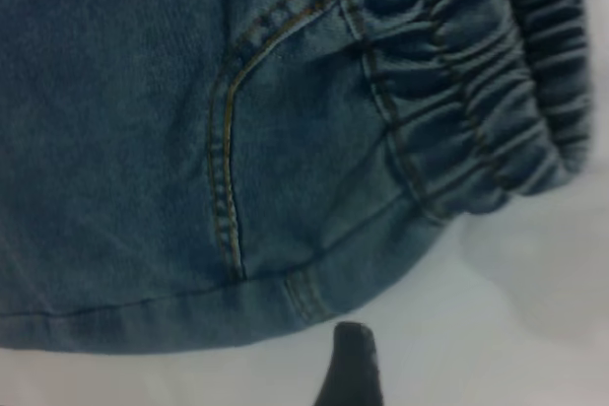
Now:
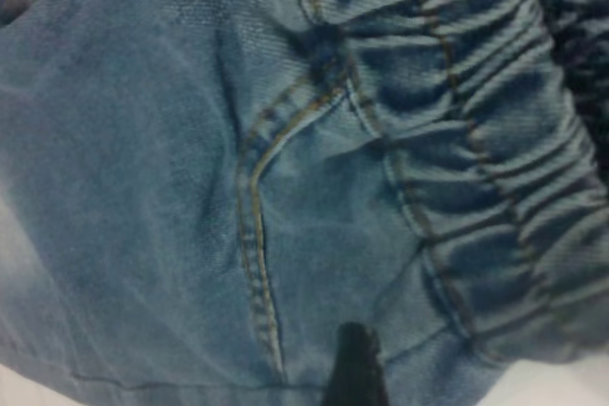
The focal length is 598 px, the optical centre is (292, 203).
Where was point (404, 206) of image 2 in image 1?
[376, 96]
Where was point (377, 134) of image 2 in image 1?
[359, 36]
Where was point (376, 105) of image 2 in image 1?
[363, 10]
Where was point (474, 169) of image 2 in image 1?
[437, 59]
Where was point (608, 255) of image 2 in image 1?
[532, 111]
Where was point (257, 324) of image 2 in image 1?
[218, 226]
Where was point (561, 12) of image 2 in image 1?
out of view
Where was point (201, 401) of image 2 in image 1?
[145, 315]
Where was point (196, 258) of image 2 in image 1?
[160, 169]
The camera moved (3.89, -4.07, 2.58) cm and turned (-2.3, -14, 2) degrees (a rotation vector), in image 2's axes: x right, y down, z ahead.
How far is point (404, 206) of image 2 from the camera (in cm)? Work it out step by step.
In image 1: (376, 96)
Lens distortion: small
Without the rotation = (376, 96) rotated by (2.3, 14, -2) degrees = (530, 57)
Shift in y = 57 − 206 = -149 px
Pixels from centre = 57 − 203 = -146 px
Depth = (focal length × move down − pixels from centre × move ahead) ÷ shift = (598 × (-4.07) − (-146) × 2.58) ÷ (-149) = (-2433.86 − (-376.68)) ÷ (-149) = -2057.18 ÷ (-149) = 13.8 cm
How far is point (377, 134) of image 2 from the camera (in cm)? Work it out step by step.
In image 1: (359, 36)
Lens distortion: small
Without the rotation = (359, 36) rotated by (2.3, 14, -2) degrees = (509, -6)
Shift in y = -6 − 134 = -140 px
Pixels from centre = -6 − 203 = -209 px
Depth = (focal length × move down − pixels from centre × move ahead) ÷ shift = (598 × (-4.07) − (-209) × 2.58) ÷ (-140) = (-2433.86 − (-539.22)) ÷ (-140) = -1894.64 ÷ (-140) = 13.5 cm
